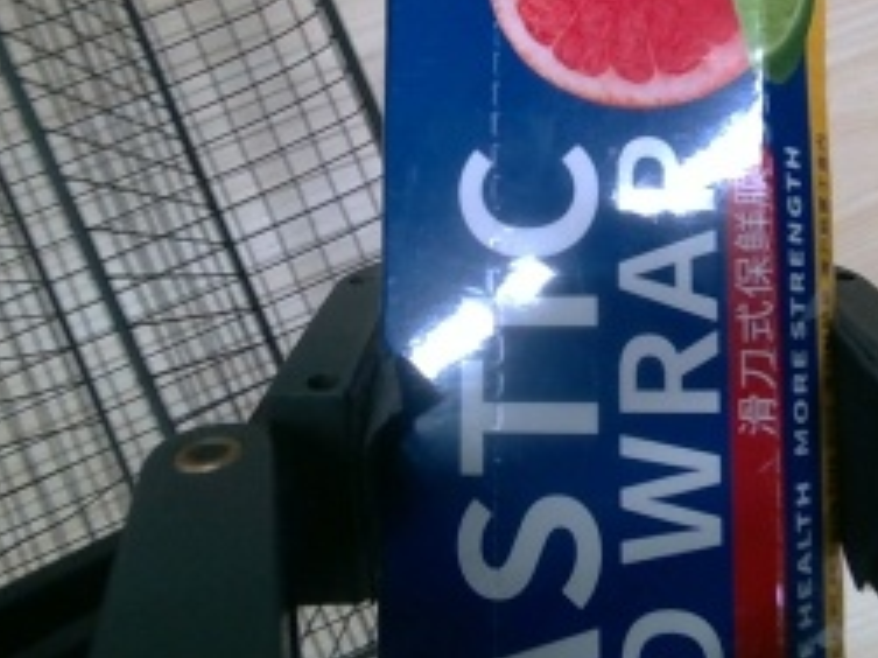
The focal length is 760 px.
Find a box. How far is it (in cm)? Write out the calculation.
Pixel: (606, 257)
Edge pixels: (386, 266), (827, 266)
Size in the image = 827 − 386 = 441 px
Real size ≈ 4.0 cm
Distance = focal length × real size ÷ size in the image = 760 × 4.0 ÷ 441 = 6.9 cm
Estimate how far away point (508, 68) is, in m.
0.07
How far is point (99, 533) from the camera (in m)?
0.30
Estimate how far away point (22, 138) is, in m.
0.30
